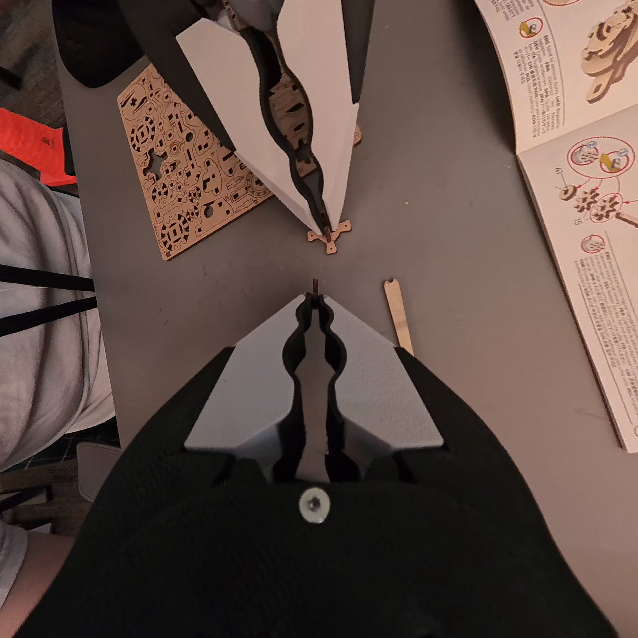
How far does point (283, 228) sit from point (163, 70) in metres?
0.10

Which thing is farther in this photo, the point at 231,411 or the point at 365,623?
the point at 231,411

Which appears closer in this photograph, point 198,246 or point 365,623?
point 365,623

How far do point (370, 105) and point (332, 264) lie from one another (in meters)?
0.10

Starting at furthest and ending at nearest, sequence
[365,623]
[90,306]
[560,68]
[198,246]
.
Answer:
[90,306], [198,246], [560,68], [365,623]

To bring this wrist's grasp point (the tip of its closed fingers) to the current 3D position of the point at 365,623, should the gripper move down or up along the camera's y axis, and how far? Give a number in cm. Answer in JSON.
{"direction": "down", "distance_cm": 5.6}

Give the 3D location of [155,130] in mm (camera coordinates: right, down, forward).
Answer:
(-139, -160, 228)

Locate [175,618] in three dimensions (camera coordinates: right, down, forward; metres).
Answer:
(-0.020, 0.043, 0.038)

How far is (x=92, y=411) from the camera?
0.36m

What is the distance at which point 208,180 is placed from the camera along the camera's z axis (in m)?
0.21

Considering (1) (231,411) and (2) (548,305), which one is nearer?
(1) (231,411)

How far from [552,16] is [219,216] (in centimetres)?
20.8

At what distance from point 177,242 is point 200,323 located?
69mm

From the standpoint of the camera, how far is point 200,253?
21.5 centimetres

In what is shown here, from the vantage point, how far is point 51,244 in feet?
0.95

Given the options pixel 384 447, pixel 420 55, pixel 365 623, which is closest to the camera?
pixel 365 623

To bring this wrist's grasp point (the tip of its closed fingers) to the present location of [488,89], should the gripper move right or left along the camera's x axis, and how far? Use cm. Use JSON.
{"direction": "right", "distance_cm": 9.3}

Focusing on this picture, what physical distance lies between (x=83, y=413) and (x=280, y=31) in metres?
0.44

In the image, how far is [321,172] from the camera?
13.8cm

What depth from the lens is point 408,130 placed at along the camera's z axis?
0.521 ft

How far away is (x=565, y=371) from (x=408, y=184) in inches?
5.06

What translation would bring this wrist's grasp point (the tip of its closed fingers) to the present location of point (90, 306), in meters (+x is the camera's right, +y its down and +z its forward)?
(-0.247, 0.000, 0.137)

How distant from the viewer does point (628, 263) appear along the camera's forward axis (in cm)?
12.4

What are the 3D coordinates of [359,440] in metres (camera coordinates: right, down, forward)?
(0.010, 0.031, 0.068)

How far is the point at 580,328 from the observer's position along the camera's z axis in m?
0.13

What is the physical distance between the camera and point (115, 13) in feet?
0.73

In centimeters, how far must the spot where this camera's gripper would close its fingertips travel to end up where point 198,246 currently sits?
12.3
